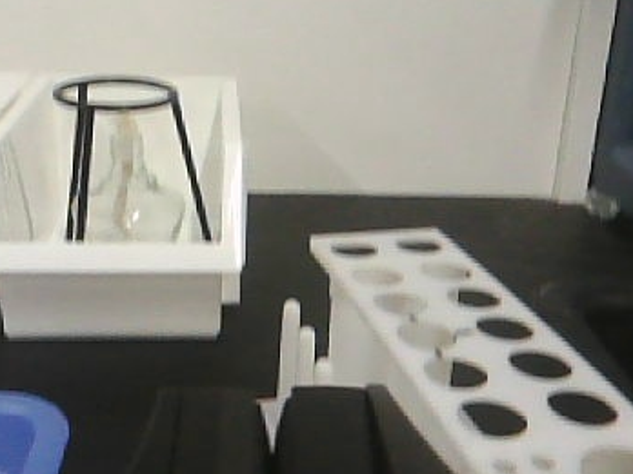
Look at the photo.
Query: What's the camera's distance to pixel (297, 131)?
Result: 78.4 cm
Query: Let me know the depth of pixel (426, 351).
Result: 34.6 cm
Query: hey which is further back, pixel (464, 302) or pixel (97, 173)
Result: pixel (97, 173)
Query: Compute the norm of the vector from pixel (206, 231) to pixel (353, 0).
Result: 25.1 cm
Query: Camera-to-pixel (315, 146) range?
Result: 79.1 cm
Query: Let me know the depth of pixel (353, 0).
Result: 74.6 cm
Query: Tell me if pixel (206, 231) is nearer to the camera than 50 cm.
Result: no
